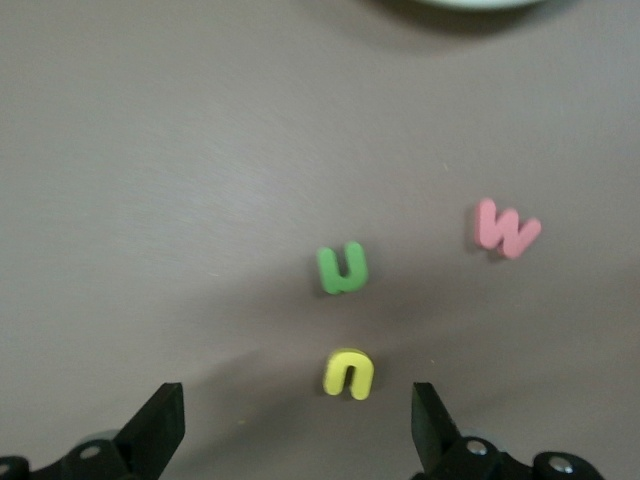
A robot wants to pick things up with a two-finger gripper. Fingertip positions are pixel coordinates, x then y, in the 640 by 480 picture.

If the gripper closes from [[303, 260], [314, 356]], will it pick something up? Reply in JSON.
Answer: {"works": false, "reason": "misses"}

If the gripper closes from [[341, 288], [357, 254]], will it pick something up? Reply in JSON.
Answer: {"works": false, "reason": "too_narrow"}

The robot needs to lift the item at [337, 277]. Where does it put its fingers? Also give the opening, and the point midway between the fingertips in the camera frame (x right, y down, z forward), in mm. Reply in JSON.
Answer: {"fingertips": [[299, 271], [382, 263]], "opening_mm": 44, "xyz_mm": [10, 12, 204]}

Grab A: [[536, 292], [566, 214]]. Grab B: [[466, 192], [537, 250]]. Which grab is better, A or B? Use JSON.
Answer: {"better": "B", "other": "misses"}

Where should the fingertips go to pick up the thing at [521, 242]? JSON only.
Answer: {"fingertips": [[482, 270], [515, 192]]}

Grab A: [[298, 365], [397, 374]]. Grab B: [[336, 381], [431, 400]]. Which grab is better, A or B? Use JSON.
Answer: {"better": "A", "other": "finger_hits_object"}

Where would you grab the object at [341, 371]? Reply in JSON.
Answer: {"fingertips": [[306, 363], [389, 379]]}

